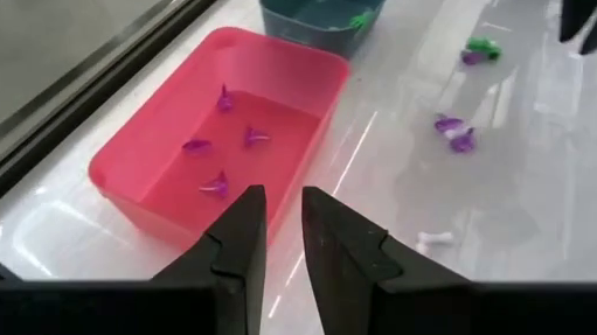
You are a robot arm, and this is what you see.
[INFO] finger-to-pink bin at pixel (284, 78) gap: 245 millimetres
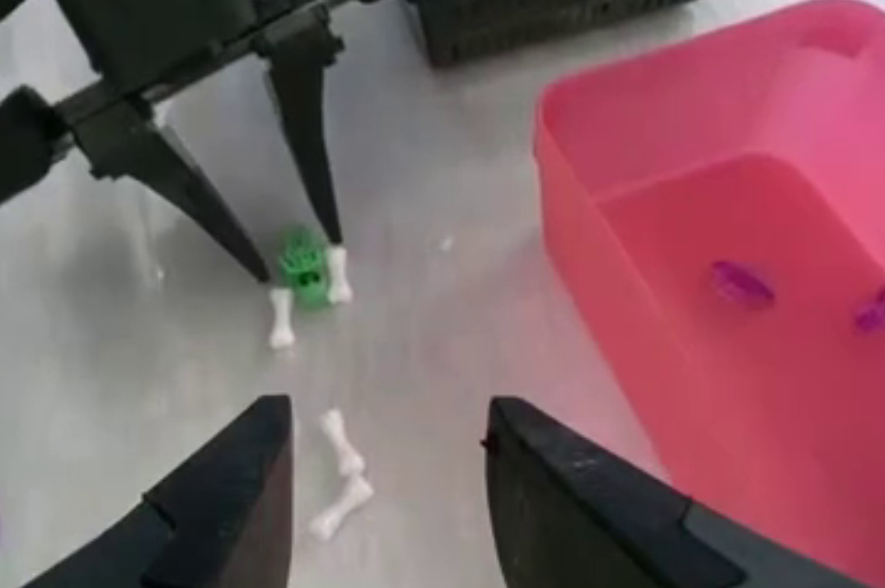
[INFO] finger-to-pink bin at pixel (777, 149) gap: 277 millimetres
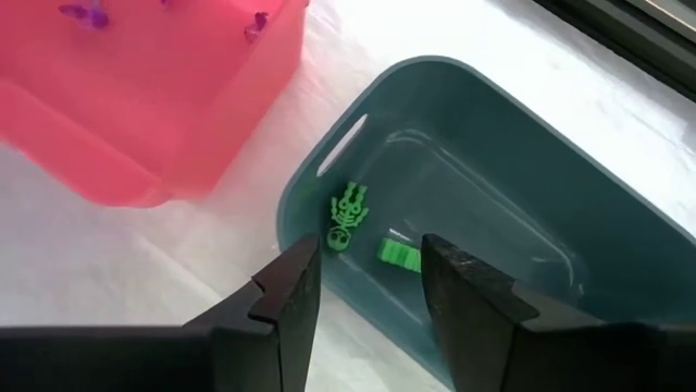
[INFO] finger-to-pink bin at pixel (136, 98) gap: 167 millimetres
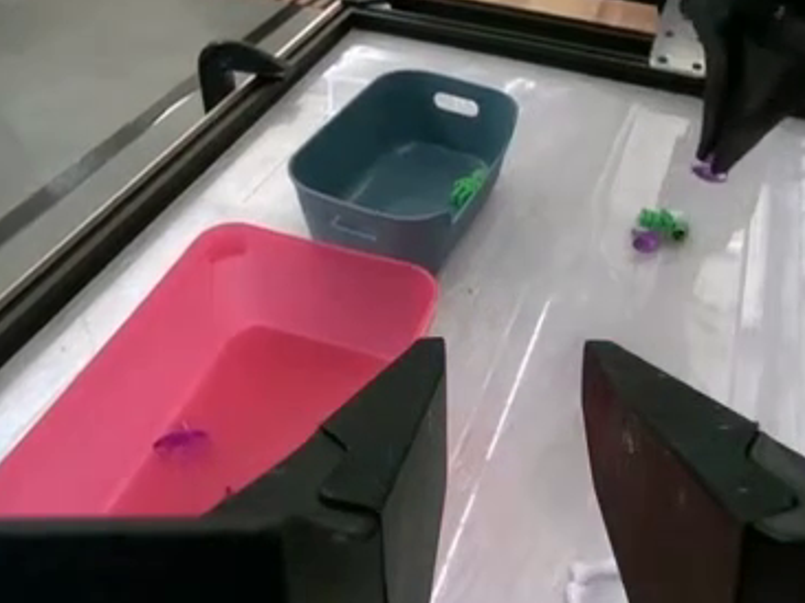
[INFO] finger-to-pink bin at pixel (278, 318) gap: 301 millimetres
